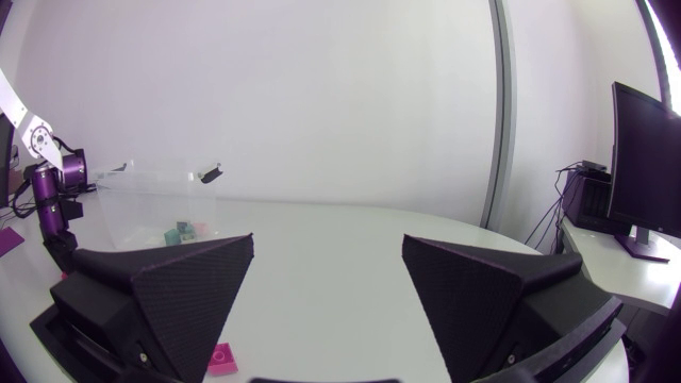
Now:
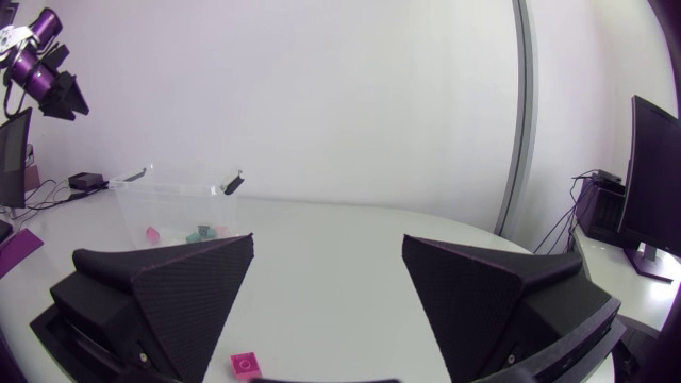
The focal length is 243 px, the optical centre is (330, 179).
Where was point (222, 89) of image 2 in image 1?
[203, 92]
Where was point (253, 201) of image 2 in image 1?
[237, 202]
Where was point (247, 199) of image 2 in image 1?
[230, 200]
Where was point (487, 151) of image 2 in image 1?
[468, 147]
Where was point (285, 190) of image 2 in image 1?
[266, 192]
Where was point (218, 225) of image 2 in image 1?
[197, 221]
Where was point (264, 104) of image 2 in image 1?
[244, 106]
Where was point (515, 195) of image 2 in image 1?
[499, 186]
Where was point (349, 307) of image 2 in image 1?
[333, 300]
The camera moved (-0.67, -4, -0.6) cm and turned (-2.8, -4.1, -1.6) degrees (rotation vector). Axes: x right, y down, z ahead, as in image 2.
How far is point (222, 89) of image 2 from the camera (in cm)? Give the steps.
In image 1: (203, 92)
Lens distortion: too large to triangulate
Depth ≈ 73.1 cm
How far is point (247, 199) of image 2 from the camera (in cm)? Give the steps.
In image 1: (230, 200)
Lens distortion: too large to triangulate
Depth ≈ 80.7 cm
